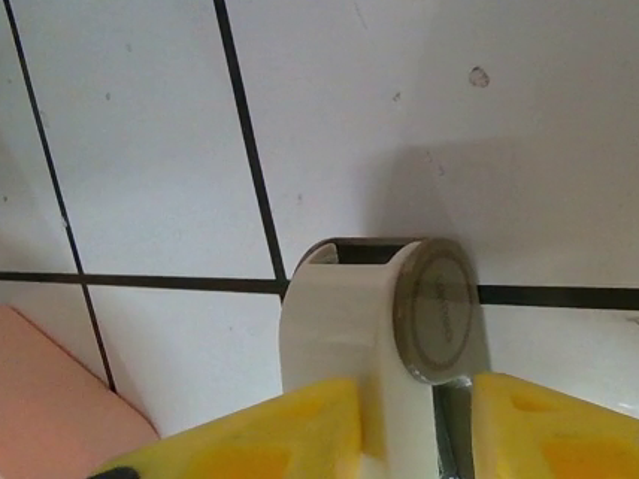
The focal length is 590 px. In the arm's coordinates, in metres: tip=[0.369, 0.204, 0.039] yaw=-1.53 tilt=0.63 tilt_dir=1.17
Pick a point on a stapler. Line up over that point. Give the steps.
Stapler: pixel (382, 327)
Where the gripper would land: (417, 404)
Error right in the image ≈ -0.006 m
Error up in the image ≈ 0.012 m
Image right, in the arm's axes = (cos(yaw), sin(yaw)) = (cos(-1.53), sin(-1.53)) = (0.041, -0.999)
Image up, in the arm's axes = (-sin(yaw), cos(yaw)) = (0.999, 0.041)
Move = error right × image right + error up × image up = -0.006 × (0.041, -0.999) + 0.012 × (0.999, 0.041) = (0.012, 0.006) m
Goal = tip + move = (0.369, 0.204) + (0.012, 0.006) = (0.381, 0.210) m
Distance to move = √(0.012² + 0.006²) = 0.013 m
Lined up to begin with (within 0.02 m)? 0.013 < 0.02, so yes
